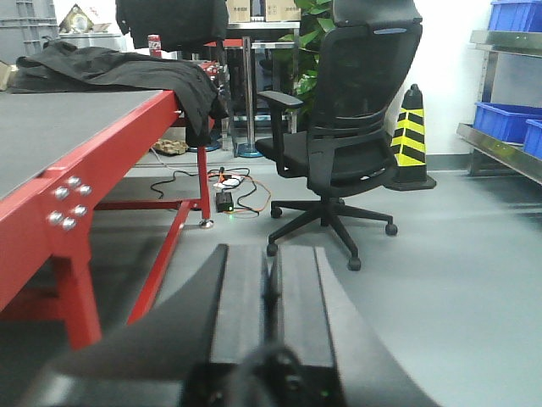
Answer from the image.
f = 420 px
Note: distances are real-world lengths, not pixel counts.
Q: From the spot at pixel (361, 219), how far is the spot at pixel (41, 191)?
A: 1.82 metres.
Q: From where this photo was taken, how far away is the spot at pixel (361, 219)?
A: 2.18 metres.
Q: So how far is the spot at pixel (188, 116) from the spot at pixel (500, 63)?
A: 2.18 metres.
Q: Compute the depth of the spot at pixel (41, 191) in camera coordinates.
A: 0.55 metres.
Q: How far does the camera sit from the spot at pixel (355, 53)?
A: 1.44 metres.
